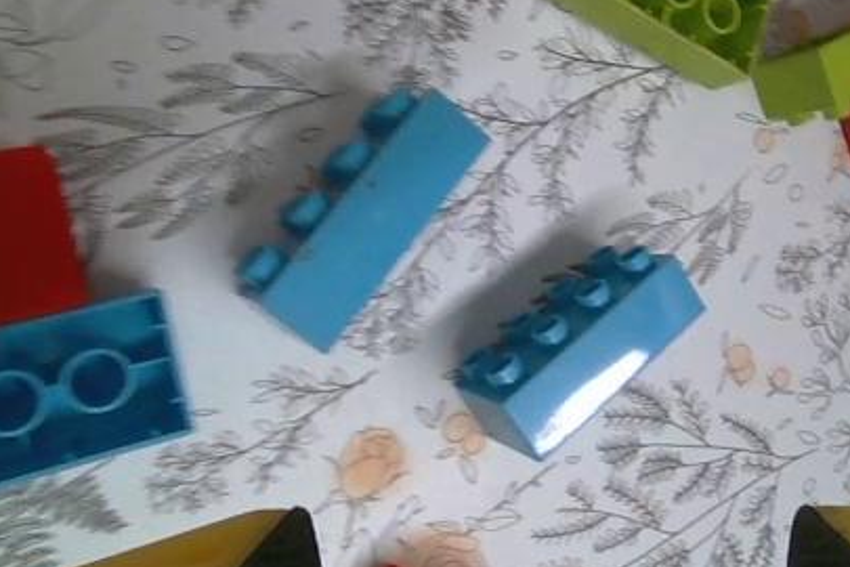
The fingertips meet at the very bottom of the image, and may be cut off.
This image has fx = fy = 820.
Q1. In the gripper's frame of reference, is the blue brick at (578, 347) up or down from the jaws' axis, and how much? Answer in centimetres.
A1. 4 cm down

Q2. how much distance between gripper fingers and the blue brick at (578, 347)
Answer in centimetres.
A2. 11 cm

